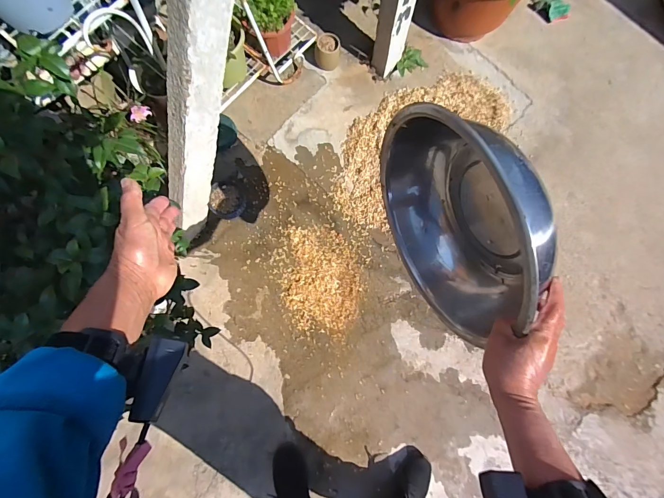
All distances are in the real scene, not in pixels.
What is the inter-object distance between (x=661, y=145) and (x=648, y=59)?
1.101 feet

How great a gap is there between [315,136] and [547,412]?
3.755 feet

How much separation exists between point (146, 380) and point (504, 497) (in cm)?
32.2

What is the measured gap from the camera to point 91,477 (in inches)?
9.65

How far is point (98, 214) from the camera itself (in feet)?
1.366

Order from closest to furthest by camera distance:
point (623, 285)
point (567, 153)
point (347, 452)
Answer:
point (347, 452) < point (623, 285) < point (567, 153)

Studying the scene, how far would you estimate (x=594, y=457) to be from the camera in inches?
40.32

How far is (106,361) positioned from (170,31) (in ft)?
1.904

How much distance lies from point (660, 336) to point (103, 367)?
1498 mm

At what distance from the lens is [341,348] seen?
1059mm

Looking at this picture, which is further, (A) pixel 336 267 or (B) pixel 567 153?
(B) pixel 567 153

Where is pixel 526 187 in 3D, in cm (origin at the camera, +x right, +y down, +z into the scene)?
(19.9, -6.3, 35.6)

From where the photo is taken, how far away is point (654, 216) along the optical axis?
4.012ft

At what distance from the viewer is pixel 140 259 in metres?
0.336

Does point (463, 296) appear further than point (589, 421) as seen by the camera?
No

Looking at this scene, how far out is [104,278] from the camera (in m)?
0.323

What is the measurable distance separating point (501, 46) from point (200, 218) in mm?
1257

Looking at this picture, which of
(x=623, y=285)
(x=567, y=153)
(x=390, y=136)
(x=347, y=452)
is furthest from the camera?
(x=567, y=153)

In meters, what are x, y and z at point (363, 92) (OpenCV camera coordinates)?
(0.110, -0.554, 1.227)

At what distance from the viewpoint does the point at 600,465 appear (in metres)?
1.019

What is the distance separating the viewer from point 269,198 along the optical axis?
115.9 centimetres

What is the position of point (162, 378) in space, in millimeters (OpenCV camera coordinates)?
(-148, 113, 304)

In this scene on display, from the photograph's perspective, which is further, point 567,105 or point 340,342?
point 567,105
